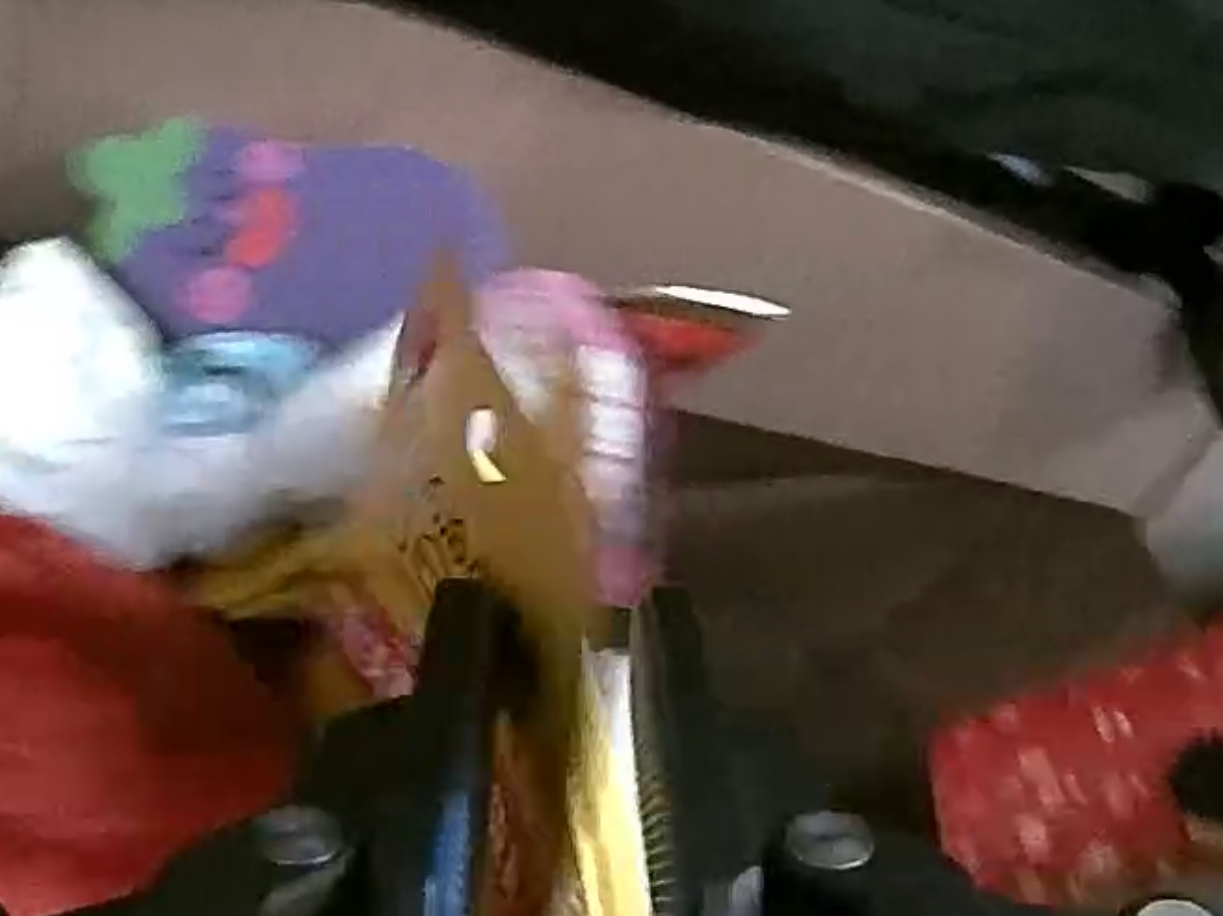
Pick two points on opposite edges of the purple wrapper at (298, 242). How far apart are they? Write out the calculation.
True span ≈ 10.8 cm
Opposite edges: (86, 223), (510, 262)
Apparent span = √((510 - 86)² + (262 - 223)²) = 426 px
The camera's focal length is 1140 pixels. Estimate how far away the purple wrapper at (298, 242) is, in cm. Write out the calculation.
Distance from the camera = focal length × true span / apparent span = 1140 × 10.8 / 426 = 28.9 cm
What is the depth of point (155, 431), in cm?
22.5
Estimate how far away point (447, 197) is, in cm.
28.6
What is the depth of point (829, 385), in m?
0.37
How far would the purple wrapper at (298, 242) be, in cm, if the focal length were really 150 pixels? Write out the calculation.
Distance from the camera = focal length × true span / apparent span = 150 × 10.8 / 426 = 3.8 cm
